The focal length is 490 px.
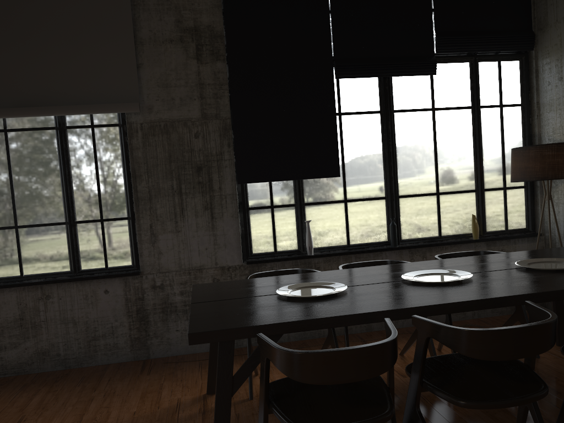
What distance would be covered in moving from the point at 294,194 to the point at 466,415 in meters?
3.04

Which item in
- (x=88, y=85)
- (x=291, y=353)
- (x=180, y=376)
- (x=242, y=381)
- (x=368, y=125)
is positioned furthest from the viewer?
(x=368, y=125)

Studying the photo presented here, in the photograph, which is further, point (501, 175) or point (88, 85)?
point (501, 175)

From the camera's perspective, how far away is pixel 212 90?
5.45 metres

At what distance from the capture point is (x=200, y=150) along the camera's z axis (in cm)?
546

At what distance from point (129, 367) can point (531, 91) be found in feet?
19.2

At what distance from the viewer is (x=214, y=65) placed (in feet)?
17.8

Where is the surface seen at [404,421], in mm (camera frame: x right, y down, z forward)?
(747, 1186, 2978)

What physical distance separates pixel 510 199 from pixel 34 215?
18.7 feet

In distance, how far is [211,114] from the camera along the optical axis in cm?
546

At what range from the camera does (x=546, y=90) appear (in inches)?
234

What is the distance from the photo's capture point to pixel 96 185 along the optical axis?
5400 millimetres

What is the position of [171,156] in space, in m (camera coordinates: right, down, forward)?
(-1.22, -0.78, 5.41)

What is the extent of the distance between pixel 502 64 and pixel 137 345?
5556 mm

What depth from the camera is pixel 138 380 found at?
4.85 metres

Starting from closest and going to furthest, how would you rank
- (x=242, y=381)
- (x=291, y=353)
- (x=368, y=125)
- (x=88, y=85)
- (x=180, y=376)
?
(x=291, y=353) → (x=242, y=381) → (x=180, y=376) → (x=88, y=85) → (x=368, y=125)

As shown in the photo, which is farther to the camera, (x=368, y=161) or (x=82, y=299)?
(x=368, y=161)

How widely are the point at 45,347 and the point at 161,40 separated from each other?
3580 mm

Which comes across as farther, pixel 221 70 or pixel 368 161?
pixel 368 161

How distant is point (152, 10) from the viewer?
530 centimetres

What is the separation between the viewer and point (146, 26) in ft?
17.4

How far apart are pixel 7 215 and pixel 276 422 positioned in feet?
12.1

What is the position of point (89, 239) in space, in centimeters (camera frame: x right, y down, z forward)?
(-214, 13, 542)
